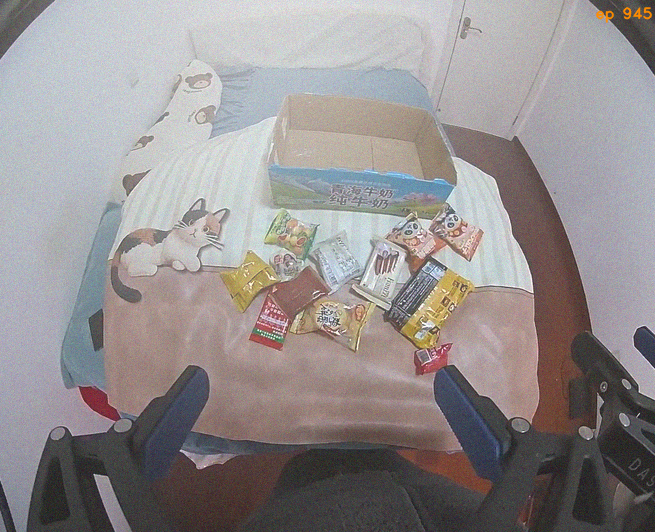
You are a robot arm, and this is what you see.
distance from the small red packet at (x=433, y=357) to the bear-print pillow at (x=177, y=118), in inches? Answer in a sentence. The direct distance between the small red packet at (x=433, y=357) and the bear-print pillow at (x=177, y=118) works out to 55.7 in.
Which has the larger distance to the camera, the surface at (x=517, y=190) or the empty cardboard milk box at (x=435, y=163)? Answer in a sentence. Of the pair the surface at (x=517, y=190) and the empty cardboard milk box at (x=435, y=163), the one farther out is the surface at (x=517, y=190).
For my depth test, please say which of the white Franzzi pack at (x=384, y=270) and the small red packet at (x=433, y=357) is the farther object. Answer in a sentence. Seen from the camera, of the white Franzzi pack at (x=384, y=270) and the small red packet at (x=433, y=357) the further one is the white Franzzi pack.
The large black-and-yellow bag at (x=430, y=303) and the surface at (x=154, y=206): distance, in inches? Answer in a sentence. Taking depth into account, the large black-and-yellow bag at (x=430, y=303) and the surface at (x=154, y=206) are 20.4 in apart.
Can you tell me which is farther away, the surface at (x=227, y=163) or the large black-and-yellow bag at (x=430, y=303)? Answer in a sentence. Of the surface at (x=227, y=163) and the large black-and-yellow bag at (x=430, y=303), the camera is farther from the surface at (x=227, y=163).
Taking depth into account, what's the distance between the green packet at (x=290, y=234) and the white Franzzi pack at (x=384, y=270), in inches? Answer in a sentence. The vector from the green packet at (x=290, y=234) to the white Franzzi pack at (x=384, y=270) has a length of 6.2 in.
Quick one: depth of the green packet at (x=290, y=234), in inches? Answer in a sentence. From the lens, the green packet at (x=290, y=234) is about 17.0 in away.
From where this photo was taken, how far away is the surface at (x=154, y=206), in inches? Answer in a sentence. The camera sees the surface at (x=154, y=206) at a depth of 17.4 in.
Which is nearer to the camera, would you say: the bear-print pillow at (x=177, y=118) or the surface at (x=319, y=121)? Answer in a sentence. Measured from the camera, the closer of the bear-print pillow at (x=177, y=118) and the surface at (x=319, y=121) is the surface at (x=319, y=121).
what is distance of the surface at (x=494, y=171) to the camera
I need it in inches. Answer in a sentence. The z-distance from the camera to the surface at (x=494, y=171) is 65.1 in.
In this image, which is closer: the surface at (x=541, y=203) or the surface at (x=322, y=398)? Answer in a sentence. Comparing the surface at (x=541, y=203) and the surface at (x=322, y=398), the smaller distance from the camera belongs to the surface at (x=322, y=398).
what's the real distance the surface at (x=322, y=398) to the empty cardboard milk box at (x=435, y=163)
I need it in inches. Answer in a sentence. The distance separating the surface at (x=322, y=398) and the empty cardboard milk box at (x=435, y=163) is roughly 18.3 in.
